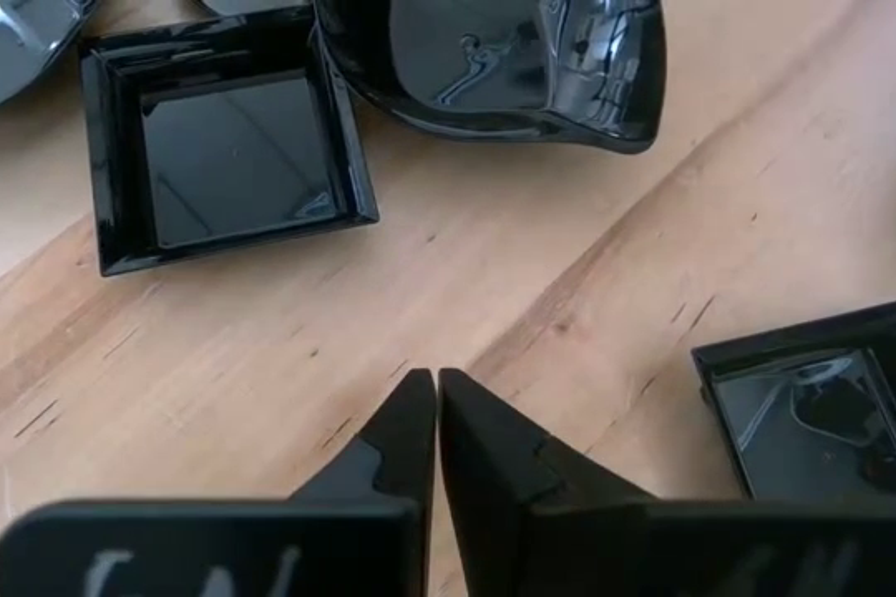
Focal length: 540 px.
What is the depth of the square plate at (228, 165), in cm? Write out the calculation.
Real size ≈ 6.3 cm
Edge pixels: (92, 159), (351, 107)
Size in the image = √((351 − 92)² + (159 − 107)²) = 264 px
Distance from the camera = focal length × real size / size in the image = 540 × 6.3 / 264 = 12.9 cm
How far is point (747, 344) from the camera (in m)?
0.122
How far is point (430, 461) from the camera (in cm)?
7.1
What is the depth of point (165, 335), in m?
0.130
